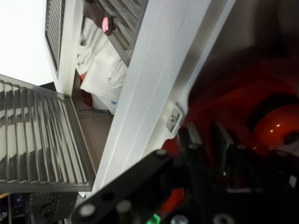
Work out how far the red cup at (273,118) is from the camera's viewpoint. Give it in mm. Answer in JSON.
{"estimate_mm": 201}
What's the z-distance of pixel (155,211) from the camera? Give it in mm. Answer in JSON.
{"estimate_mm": 113}
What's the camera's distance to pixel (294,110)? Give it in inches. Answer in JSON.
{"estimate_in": 7.8}
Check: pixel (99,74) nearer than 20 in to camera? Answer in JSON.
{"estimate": true}
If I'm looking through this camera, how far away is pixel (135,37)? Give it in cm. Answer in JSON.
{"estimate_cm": 19.5}
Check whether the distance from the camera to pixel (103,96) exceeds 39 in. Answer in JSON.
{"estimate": false}
